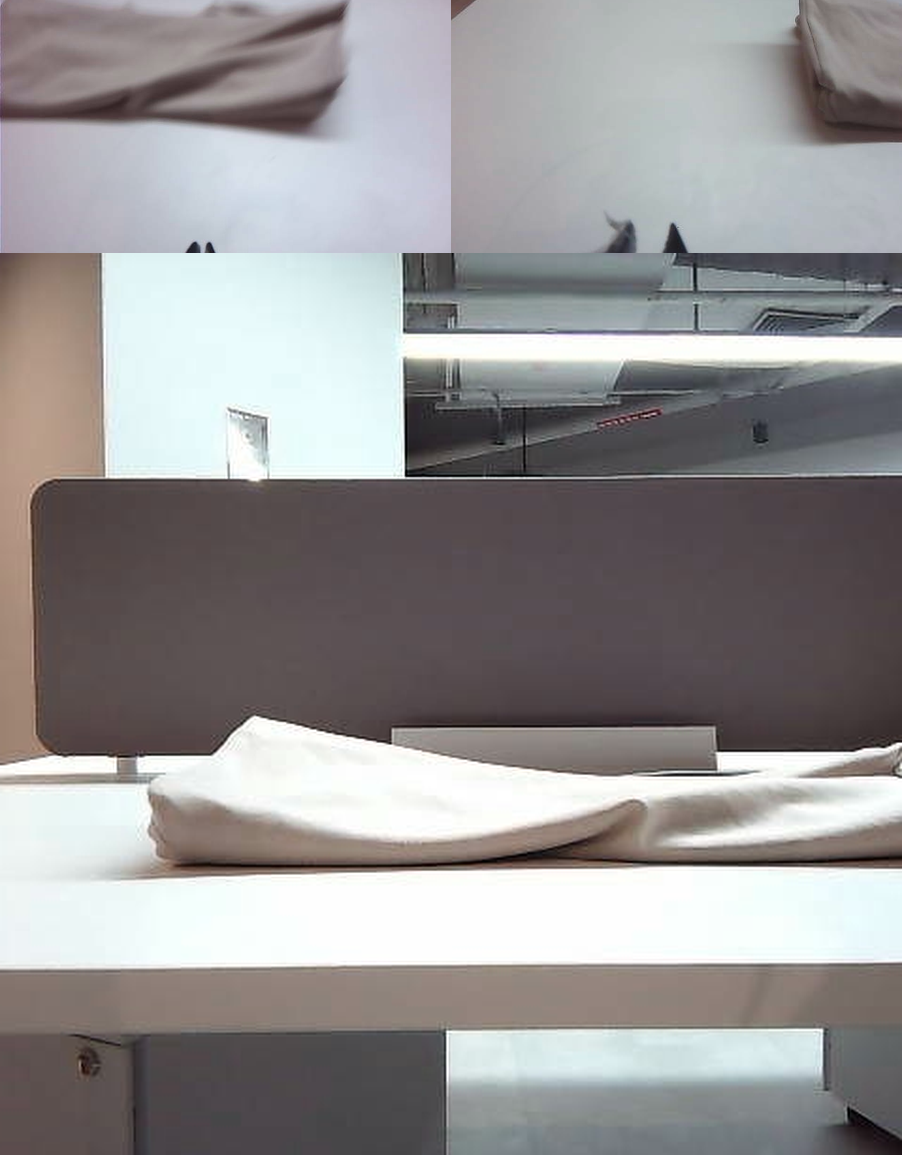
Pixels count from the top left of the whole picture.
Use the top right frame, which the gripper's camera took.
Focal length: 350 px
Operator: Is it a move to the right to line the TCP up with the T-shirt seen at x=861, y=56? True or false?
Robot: true
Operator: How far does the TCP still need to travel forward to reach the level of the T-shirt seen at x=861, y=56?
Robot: 255 millimeters
